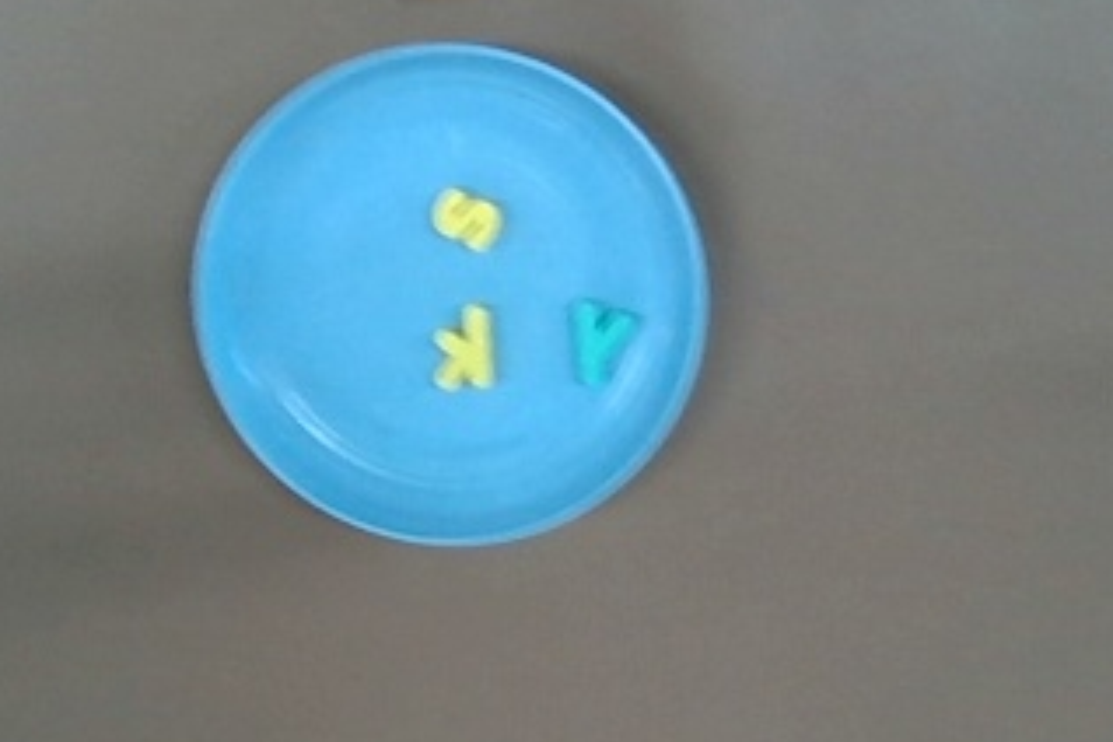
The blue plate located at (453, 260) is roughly 7.8 inches across.
